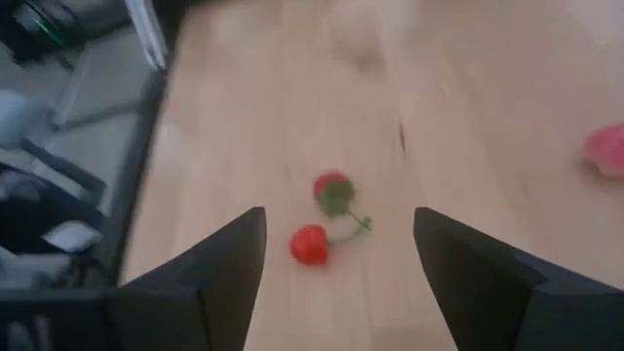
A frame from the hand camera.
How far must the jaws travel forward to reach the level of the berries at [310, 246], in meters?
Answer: approximately 0.069m
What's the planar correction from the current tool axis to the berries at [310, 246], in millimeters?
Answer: left 12mm, down 51mm
